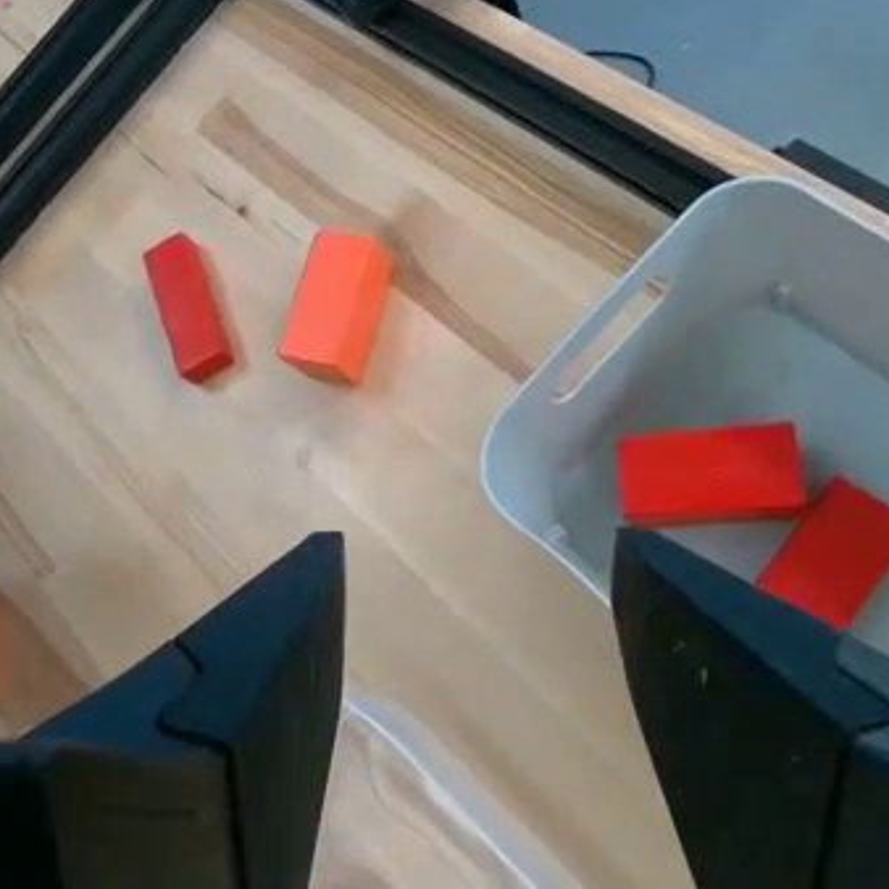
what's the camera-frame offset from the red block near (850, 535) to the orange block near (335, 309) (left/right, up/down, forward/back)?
left 18.1 cm; up 8.7 cm; forward 8.4 cm
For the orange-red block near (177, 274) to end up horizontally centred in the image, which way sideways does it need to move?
right
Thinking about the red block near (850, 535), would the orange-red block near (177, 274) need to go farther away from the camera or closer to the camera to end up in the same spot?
closer
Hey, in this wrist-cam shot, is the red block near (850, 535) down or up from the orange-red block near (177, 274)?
down
